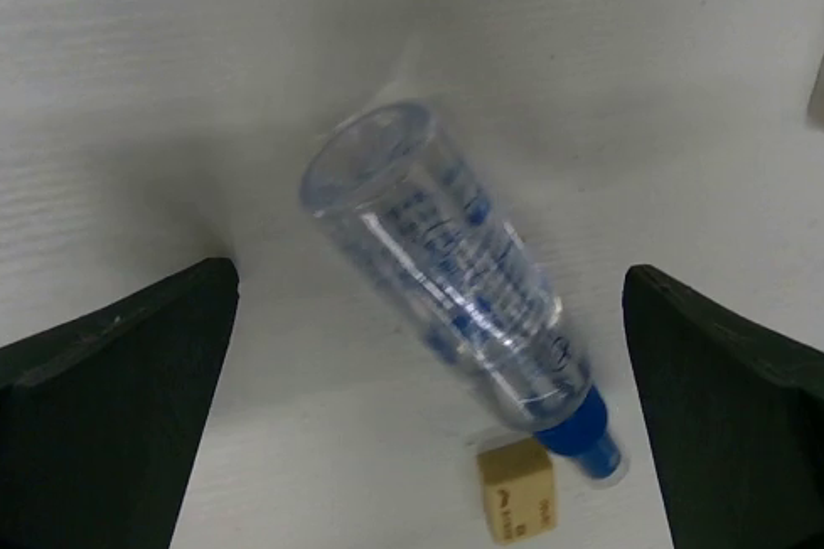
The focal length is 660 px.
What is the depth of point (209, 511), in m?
0.185
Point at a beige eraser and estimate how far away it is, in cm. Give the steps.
Pixel: (518, 470)
Opposite edges: (484, 499), (553, 482)
Span in the image = sqrt((553 - 484)**2 + (499 - 482)**2) = 71 px
Actual span ~ 2.2 cm
Depth = focal length * actual span / span in the image = 660 * 2.2 / 71 = 20.5 cm
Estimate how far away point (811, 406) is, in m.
0.072
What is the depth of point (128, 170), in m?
0.132
